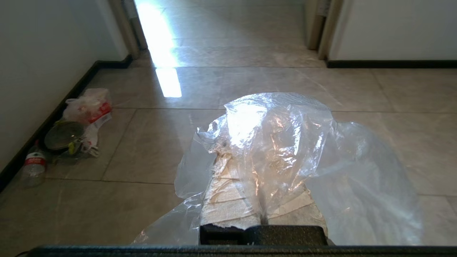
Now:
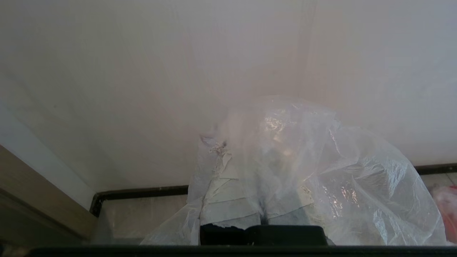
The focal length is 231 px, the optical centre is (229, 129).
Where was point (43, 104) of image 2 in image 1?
out of view
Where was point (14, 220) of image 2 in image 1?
out of view
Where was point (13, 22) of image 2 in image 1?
out of view
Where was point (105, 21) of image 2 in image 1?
out of view
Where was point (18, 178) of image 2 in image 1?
out of view
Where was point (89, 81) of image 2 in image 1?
out of view
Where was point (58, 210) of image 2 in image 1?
out of view
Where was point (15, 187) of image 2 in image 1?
out of view
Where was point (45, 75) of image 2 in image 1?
out of view
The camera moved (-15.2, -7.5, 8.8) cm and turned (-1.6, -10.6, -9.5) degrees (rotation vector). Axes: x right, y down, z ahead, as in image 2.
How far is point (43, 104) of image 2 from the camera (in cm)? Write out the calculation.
Same point in image 1: out of view, so can't triangulate
Estimated depth ≈ 50.4 cm
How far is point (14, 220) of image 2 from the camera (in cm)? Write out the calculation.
Same point in image 1: out of view, so can't triangulate
Estimated depth ≈ 56.6 cm
